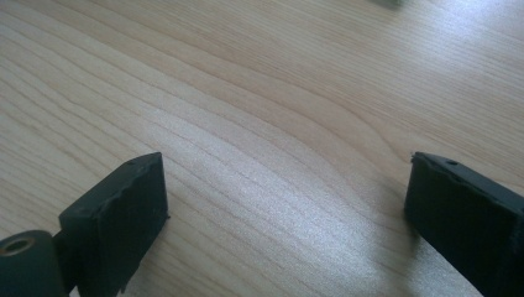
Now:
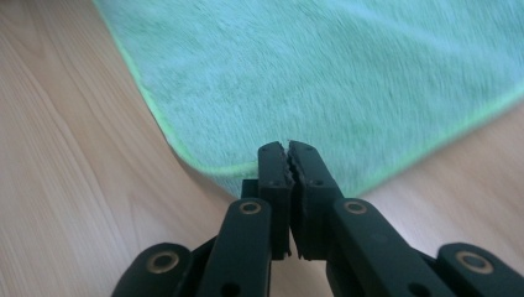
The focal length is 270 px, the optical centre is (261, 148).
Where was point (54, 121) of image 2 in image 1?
out of view
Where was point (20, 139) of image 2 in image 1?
out of view
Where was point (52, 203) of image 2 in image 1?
out of view
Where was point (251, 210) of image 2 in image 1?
on the gripper
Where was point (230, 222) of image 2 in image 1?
on the gripper
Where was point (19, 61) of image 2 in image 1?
out of view
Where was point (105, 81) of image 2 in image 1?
out of view
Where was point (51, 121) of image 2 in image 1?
out of view
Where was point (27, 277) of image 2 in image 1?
out of view
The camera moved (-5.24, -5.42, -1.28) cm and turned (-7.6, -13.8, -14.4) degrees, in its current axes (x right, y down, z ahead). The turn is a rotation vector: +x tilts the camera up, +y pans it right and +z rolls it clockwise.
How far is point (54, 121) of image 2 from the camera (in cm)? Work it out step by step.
Same point in image 1: out of view, so can't triangulate
Depth ≈ 17.1 cm
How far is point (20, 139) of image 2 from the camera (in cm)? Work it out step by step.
Same point in image 1: out of view, so can't triangulate
Depth ≈ 16.9 cm
